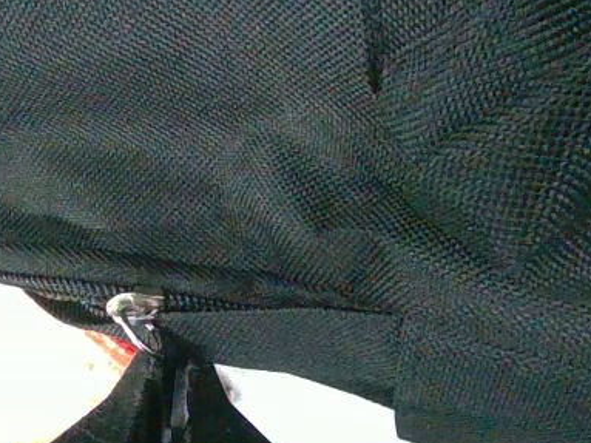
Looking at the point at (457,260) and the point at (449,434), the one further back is the point at (449,434).
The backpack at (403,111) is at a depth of 10.5 cm.
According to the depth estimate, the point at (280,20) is 10.4 cm from the camera.
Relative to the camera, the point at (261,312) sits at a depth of 13.1 cm.
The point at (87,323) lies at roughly 16.2 cm from the camera.
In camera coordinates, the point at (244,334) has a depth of 13.5 cm.
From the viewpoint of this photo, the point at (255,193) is 12.3 cm away.
